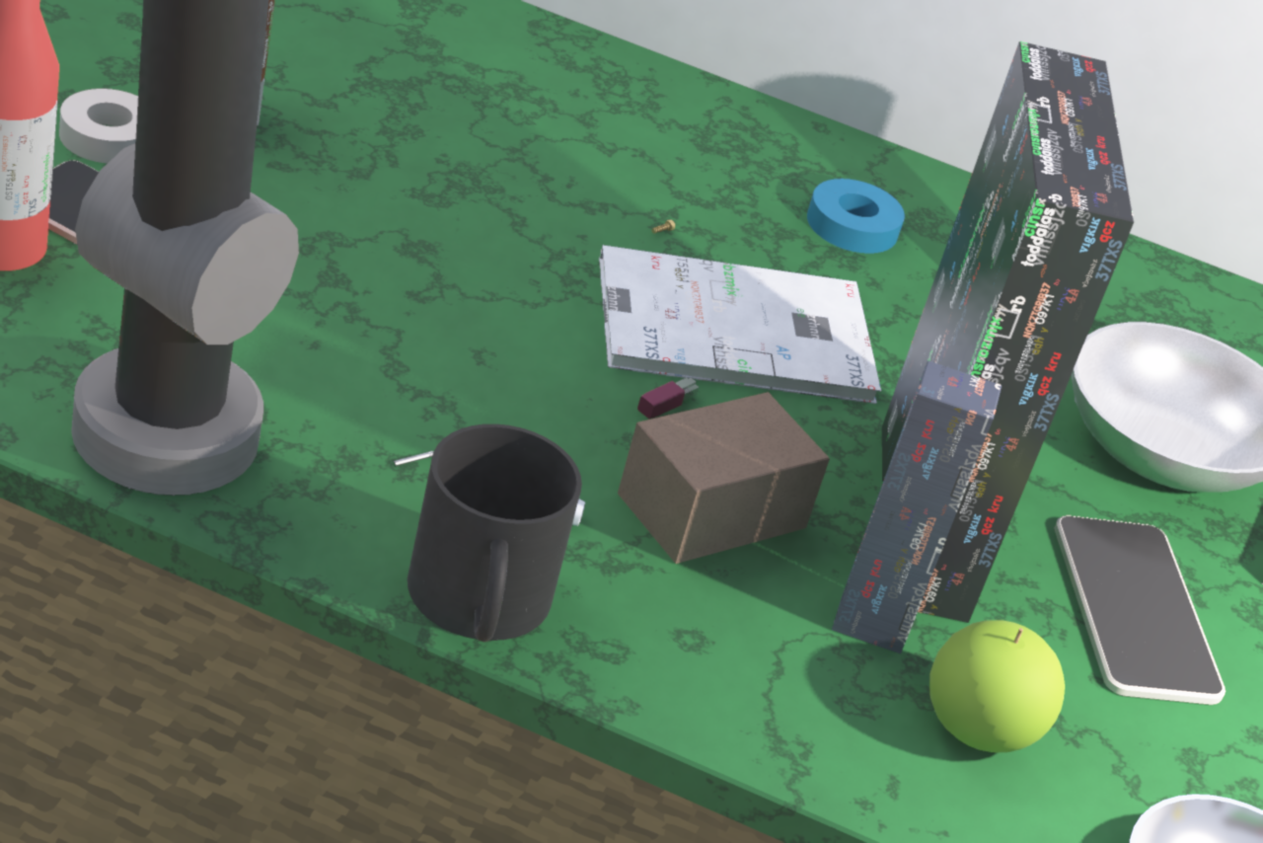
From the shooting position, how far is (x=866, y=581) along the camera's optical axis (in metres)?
1.38

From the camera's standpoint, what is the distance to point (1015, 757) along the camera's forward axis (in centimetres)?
135.1

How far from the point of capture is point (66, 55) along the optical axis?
1.73m

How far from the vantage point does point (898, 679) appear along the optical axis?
54.40 inches

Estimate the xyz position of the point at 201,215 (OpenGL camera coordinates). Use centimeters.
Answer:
(-23.6, 11.3, -127.4)

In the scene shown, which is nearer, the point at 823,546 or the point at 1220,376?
the point at 823,546

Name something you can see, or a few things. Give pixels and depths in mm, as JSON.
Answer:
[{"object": "box", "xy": [917, 505], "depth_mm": 1335}]

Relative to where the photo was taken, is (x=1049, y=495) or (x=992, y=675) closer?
(x=992, y=675)

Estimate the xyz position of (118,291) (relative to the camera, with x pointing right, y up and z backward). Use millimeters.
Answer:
(-335, 85, -1516)

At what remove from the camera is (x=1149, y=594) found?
148.3 centimetres

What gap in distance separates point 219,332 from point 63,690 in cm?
101.6

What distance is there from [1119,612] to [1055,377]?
215 mm

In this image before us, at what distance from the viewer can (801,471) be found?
1.43 meters

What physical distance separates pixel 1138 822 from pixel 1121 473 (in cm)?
36.1

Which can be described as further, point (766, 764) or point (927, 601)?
point (927, 601)

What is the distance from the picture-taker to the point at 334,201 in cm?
165.0

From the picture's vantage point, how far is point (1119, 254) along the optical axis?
4.154 feet

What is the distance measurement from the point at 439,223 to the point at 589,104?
0.23 m
